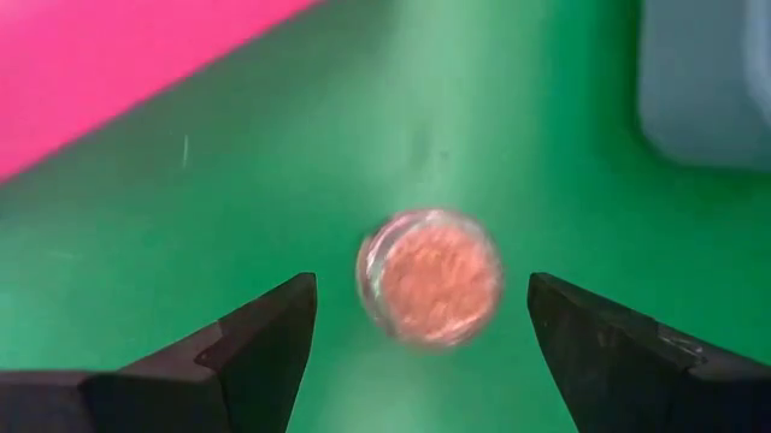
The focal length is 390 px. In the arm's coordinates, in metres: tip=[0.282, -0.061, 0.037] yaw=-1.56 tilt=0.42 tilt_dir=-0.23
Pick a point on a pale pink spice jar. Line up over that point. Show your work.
Pale pink spice jar: pixel (430, 279)
Spot straight below the gripper: (425, 288)
Offset right in the picture: about 0.000 m
Offset up in the picture: about 0.003 m
Picture right, in the arm's axes = (cos(yaw), sin(yaw)) = (cos(-1.56), sin(-1.56)) = (0.011, -1.000)
Picture up, in the arm's axes = (-sin(yaw), cos(yaw)) = (1.000, 0.011)
Move = offset right * picture right + offset up * picture up = 0.000 * (0.011, -1.000) + 0.003 * (1.000, 0.011) = (0.003, 0.000) m
Target = tip + move = (0.282, -0.061) + (0.003, 0.000) = (0.285, -0.061) m
Distance to move = sqrt(0.003^2 + 0.000^2) = 0.003 m
Lined up before moving (within 0.02 m)? 0.003 < 0.02, so yes
